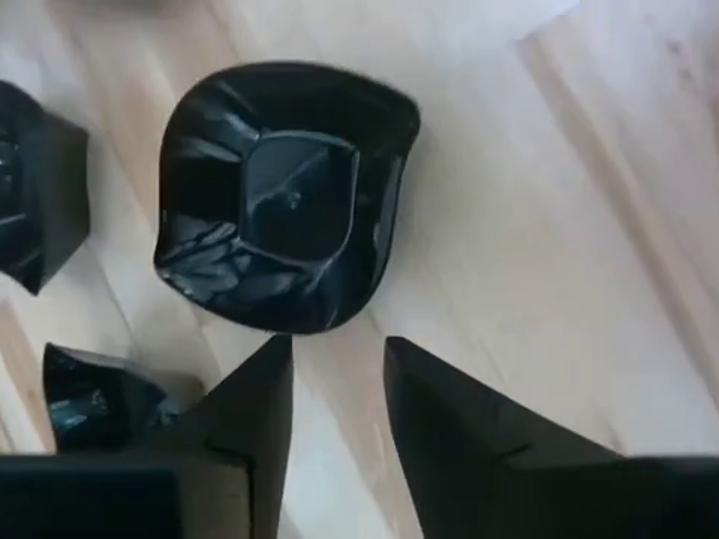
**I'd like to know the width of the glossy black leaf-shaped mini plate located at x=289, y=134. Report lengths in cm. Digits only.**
8

